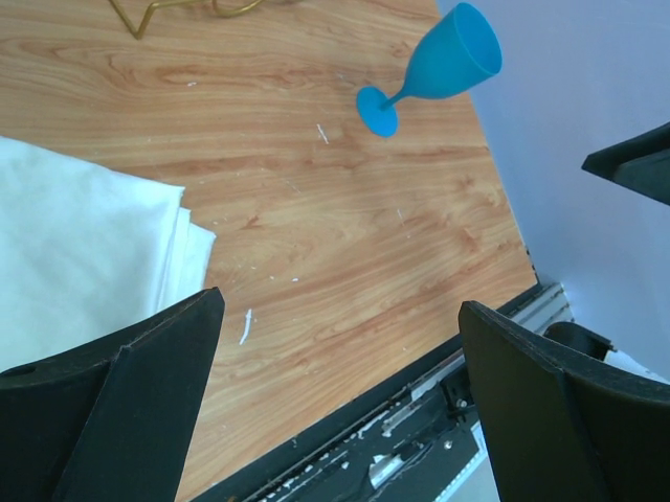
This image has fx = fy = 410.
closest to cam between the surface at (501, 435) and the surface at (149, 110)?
The surface at (501, 435), by the look of it.

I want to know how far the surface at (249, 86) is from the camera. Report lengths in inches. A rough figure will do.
17 in or so.

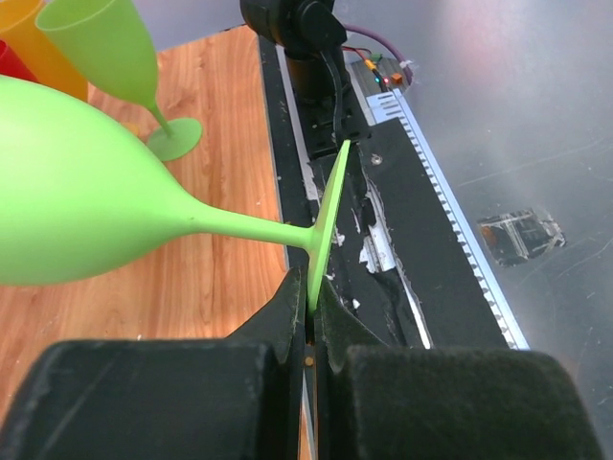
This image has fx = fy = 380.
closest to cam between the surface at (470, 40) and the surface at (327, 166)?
The surface at (327, 166), by the look of it.

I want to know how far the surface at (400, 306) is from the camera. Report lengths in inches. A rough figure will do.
11 in or so.

